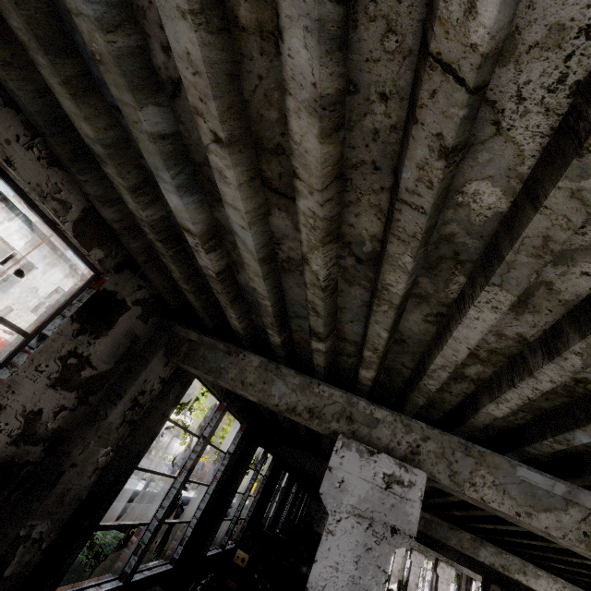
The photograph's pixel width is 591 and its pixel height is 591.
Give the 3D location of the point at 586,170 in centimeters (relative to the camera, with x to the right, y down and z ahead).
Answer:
(96, -41, 98)

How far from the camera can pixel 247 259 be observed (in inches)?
89.3

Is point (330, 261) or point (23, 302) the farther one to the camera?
point (23, 302)

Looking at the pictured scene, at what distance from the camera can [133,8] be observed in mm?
1363

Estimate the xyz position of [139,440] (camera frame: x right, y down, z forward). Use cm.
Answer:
(-221, 207, 420)

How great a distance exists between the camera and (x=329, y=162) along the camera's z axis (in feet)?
4.66

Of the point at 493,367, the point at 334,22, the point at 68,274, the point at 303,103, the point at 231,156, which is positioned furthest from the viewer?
the point at 68,274

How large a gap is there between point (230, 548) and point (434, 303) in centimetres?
1243

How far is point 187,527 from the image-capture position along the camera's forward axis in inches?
269

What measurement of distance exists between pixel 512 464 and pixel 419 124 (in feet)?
9.73

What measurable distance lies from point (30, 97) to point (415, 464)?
419 centimetres

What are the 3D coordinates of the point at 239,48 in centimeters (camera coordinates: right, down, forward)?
(-25, -109, 130)

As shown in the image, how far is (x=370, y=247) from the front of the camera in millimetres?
1866

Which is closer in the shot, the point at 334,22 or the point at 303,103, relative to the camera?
the point at 334,22

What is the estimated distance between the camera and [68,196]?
2463mm

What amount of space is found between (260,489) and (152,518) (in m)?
7.78

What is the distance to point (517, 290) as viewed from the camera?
4.74ft

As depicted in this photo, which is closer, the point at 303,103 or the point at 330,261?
the point at 303,103

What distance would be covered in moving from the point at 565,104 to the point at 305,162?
96 centimetres

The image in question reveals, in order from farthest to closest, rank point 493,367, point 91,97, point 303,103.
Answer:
1. point 493,367
2. point 91,97
3. point 303,103

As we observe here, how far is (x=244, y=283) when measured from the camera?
9.62 feet

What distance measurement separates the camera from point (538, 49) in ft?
3.05

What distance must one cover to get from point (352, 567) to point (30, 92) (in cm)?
413
